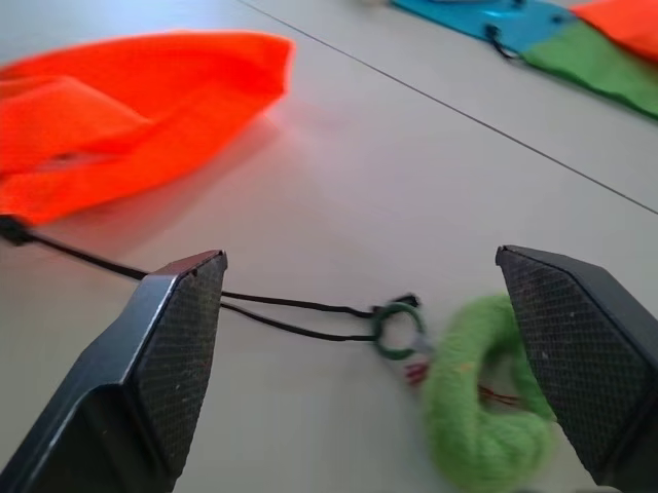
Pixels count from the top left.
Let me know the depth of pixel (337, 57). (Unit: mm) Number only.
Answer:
333
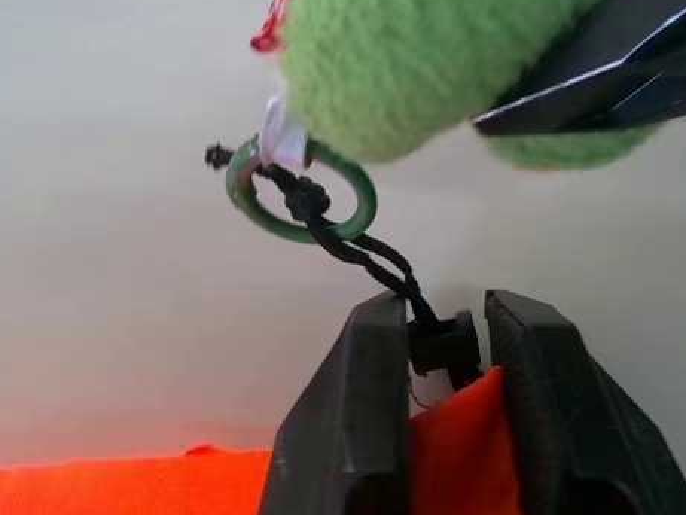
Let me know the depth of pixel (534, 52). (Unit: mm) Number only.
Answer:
66
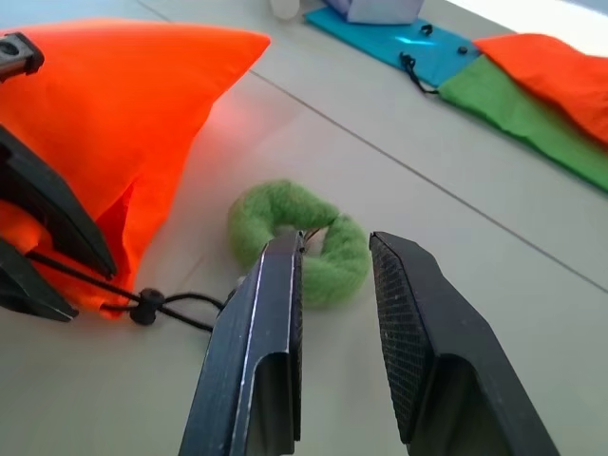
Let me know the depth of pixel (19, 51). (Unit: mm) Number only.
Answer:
132
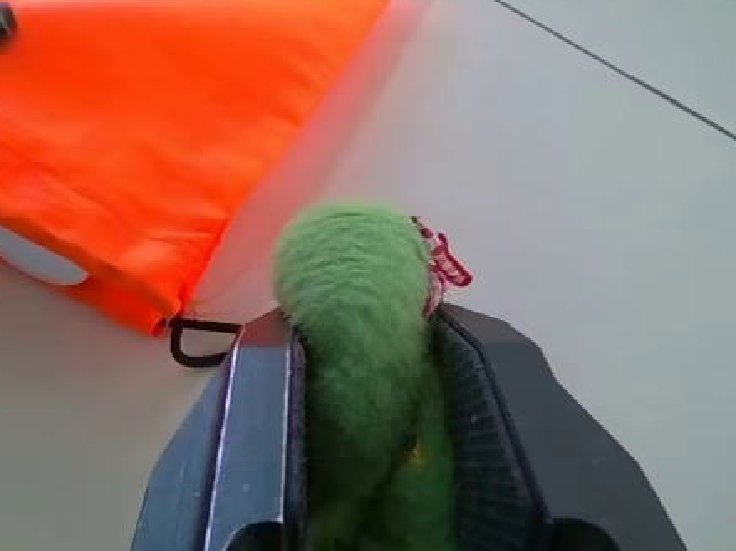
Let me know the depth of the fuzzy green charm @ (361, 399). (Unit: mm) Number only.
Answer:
78
